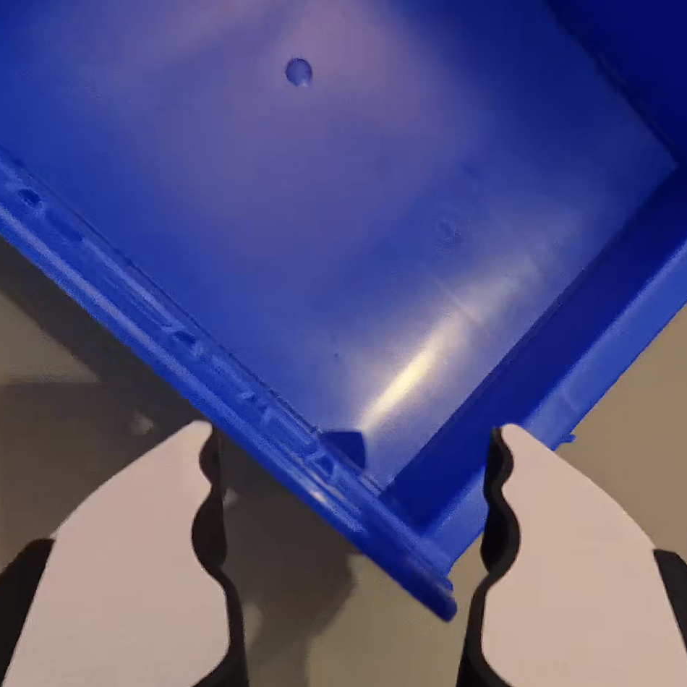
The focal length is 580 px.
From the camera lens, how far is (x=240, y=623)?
7.1 cm

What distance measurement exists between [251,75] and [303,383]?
0.112 m

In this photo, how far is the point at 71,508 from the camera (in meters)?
0.210

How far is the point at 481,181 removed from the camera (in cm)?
24.4

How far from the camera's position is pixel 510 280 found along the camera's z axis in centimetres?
24.1

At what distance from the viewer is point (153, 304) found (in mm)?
170

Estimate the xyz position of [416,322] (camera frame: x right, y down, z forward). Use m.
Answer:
(0.029, -0.006, 0.235)

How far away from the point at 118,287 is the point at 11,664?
100mm

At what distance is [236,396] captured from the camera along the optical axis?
0.144 meters

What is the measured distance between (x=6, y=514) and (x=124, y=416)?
55 mm

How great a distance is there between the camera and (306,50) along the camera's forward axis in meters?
0.241

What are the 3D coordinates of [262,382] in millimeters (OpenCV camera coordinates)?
(-31, 17, 223)

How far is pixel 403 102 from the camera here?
0.799 feet

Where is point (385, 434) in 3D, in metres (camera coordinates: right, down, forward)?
(0.016, 0.038, 0.228)

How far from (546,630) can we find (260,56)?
22.5cm

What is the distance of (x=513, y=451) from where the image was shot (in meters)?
0.112
